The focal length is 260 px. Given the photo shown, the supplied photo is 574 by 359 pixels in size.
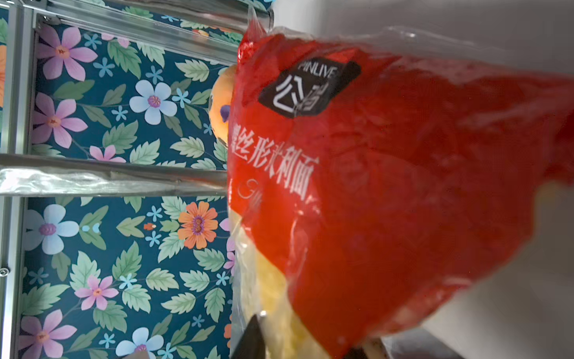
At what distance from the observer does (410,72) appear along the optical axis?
79mm

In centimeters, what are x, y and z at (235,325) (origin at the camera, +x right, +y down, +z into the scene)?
(-11.1, 29.9, 58.7)

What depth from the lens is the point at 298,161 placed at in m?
0.08

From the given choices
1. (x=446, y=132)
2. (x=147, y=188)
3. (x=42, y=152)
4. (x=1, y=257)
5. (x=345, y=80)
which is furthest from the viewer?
(x=42, y=152)

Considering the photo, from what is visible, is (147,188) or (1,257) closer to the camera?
(147,188)

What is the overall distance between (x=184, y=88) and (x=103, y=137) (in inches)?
7.54

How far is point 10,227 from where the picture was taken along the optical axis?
46.7 cm

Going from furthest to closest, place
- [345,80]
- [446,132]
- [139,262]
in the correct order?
[139,262] > [345,80] > [446,132]

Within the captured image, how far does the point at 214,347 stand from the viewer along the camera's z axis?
0.66 meters

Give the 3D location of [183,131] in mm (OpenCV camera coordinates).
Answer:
(-237, -104, 612)

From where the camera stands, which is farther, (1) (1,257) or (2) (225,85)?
(1) (1,257)

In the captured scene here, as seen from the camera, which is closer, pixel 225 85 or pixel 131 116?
pixel 225 85

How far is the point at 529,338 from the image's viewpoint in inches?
3.08

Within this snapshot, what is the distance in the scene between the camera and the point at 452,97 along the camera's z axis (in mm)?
70

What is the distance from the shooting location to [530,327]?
0.256ft

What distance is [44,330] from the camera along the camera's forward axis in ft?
1.71

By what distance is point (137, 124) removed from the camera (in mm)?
569

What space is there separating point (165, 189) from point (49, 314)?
0.48 metres

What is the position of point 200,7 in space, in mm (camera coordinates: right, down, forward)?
(-81, -153, 248)

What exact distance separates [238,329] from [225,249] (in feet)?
0.57

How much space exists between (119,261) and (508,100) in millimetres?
673

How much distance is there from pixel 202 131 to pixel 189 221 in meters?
0.20

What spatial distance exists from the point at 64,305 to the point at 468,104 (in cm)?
71.3
